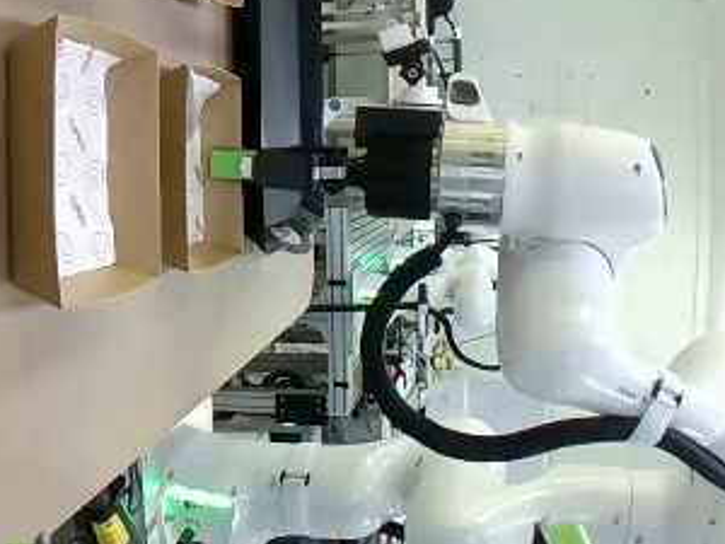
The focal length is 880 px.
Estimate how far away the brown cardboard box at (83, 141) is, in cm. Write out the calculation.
True size ≈ 15.7 cm
Opposite edges: (81, 20), (86, 302)
Size in pixels = √((86 − 81)² + (302 − 20)²) = 282 px
Distance from the camera = focal length × true size / size in pixels = 880 × 15.7 / 282 = 49.0 cm
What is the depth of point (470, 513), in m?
0.890
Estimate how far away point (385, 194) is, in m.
0.658
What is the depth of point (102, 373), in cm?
52.2
